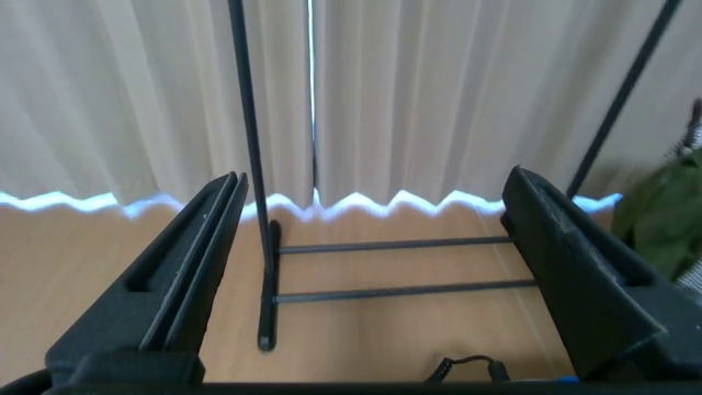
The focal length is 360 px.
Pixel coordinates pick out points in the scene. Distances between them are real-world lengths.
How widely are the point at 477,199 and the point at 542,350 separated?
0.51 metres

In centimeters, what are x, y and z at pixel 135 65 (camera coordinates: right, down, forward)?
(-51.0, -32.1, 87.4)

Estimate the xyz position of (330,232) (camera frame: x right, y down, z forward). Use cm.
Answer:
(-4.3, 10.8, 110.8)

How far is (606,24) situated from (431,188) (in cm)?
59.4

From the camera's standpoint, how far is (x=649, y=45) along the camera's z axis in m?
0.63

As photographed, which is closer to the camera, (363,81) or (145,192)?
(363,81)

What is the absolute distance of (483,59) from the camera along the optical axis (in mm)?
885

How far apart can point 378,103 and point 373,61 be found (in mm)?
108

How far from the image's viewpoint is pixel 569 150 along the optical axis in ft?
3.46

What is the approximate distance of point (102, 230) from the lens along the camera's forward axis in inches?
43.27

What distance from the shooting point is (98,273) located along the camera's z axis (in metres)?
0.98

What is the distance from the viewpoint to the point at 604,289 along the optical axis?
117mm

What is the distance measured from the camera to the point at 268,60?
90.8cm

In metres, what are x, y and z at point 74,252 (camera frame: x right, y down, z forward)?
(-0.780, 0.163, 1.032)

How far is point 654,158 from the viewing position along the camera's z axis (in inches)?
42.76

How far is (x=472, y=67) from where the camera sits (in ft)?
2.91

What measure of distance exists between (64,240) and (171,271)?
122.5 centimetres

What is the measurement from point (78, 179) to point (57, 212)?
138mm

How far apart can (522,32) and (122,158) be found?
1.15 metres

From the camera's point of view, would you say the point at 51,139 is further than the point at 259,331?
Yes

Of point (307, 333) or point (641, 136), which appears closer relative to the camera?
point (307, 333)
